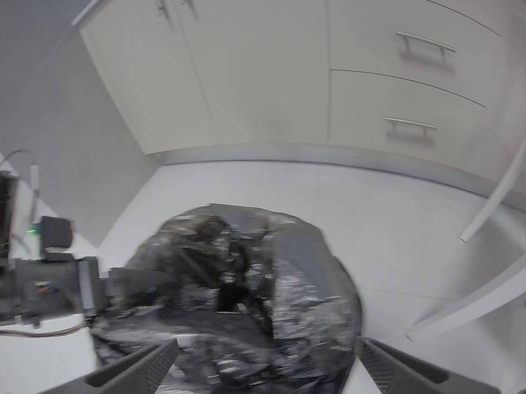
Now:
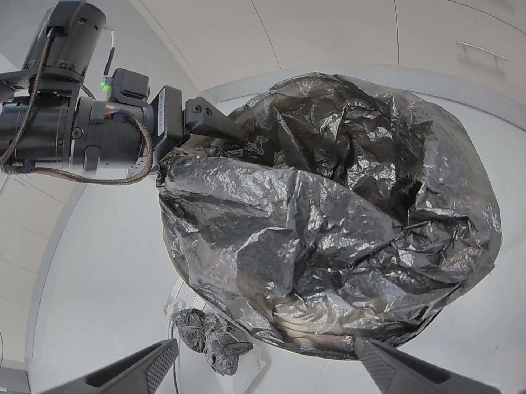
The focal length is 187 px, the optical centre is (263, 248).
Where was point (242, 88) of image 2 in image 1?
[188, 154]
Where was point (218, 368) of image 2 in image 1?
out of view
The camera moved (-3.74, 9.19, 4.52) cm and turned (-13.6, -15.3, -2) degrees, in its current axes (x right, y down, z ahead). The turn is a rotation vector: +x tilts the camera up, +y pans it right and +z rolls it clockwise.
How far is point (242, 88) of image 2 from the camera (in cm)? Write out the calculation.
Match in image 1: (188, 154)
Lens distortion: too large to triangulate
Depth ≈ 66.5 cm
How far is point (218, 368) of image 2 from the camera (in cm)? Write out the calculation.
Match in image 1: out of view, so can't triangulate
Depth ≈ 25.0 cm
